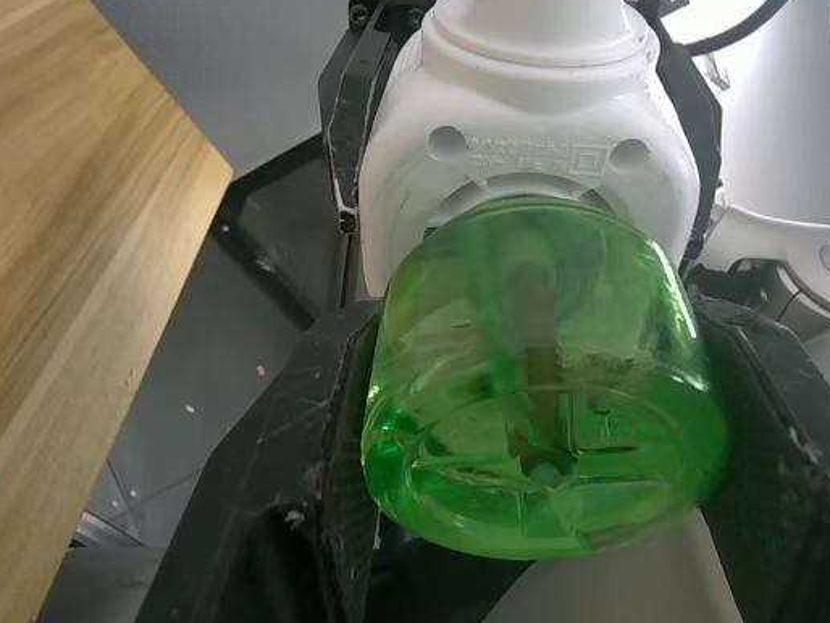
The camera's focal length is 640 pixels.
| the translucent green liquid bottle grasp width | 4 centimetres |
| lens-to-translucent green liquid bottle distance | 7 centimetres |
